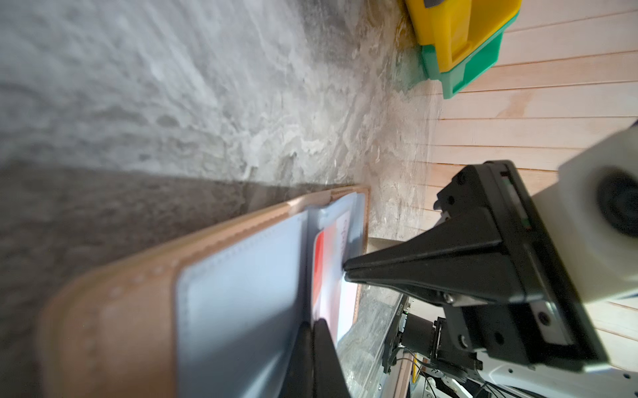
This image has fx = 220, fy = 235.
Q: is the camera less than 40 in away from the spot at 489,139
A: yes
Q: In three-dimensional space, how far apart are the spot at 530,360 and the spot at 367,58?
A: 6.9 in
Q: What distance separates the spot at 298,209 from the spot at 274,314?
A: 1.4 in
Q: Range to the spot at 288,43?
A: 3.0 in
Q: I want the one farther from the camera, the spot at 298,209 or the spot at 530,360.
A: the spot at 530,360
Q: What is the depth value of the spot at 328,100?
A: 4.1 in
